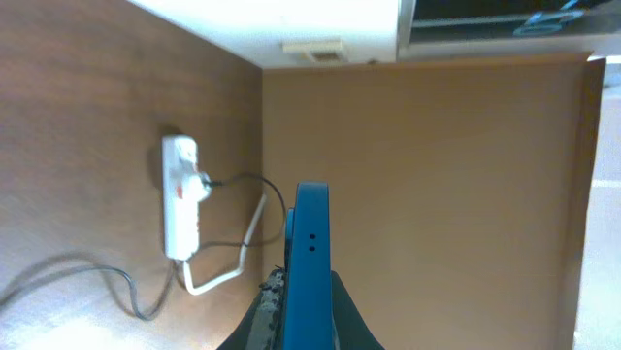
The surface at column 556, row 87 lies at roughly 69 cm from the camera.
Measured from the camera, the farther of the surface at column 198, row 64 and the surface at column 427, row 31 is the surface at column 427, row 31.
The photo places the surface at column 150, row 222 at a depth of 50 cm.
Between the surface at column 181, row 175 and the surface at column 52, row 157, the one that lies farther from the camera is the surface at column 181, row 175.
